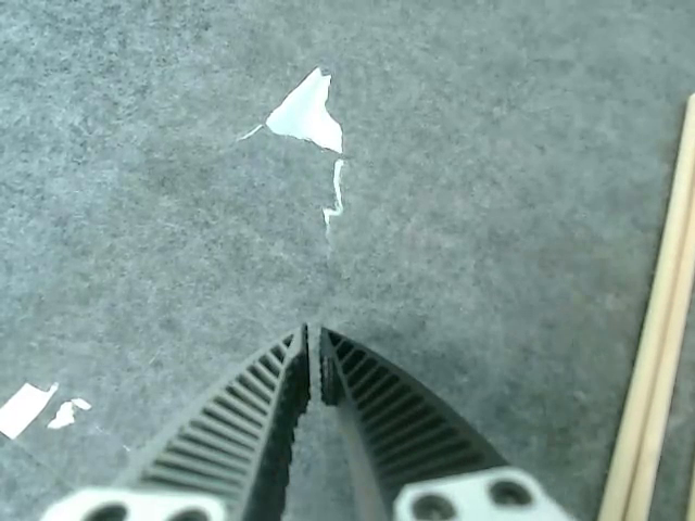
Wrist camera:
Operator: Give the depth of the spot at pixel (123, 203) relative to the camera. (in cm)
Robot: 16.4 cm.
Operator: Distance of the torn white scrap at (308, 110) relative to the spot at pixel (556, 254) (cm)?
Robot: 9.8 cm.
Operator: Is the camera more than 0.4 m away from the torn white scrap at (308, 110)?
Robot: No.
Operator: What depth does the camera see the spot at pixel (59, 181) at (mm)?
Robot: 165 mm.
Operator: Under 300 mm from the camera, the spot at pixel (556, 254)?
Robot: Yes.
